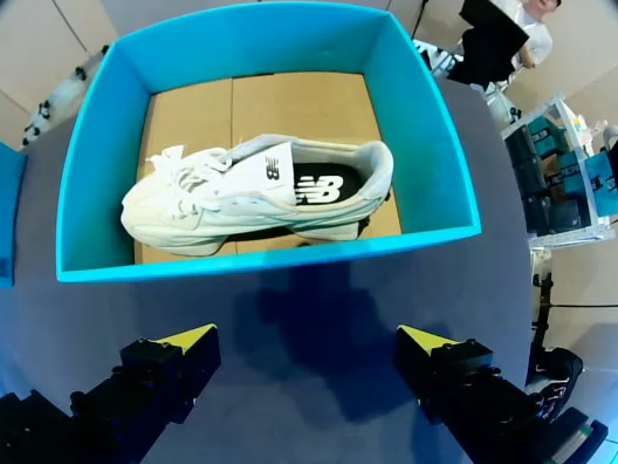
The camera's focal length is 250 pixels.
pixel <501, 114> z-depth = 1451 mm
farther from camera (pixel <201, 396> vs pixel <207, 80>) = pixel <207, 80>
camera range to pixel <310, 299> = 286 mm
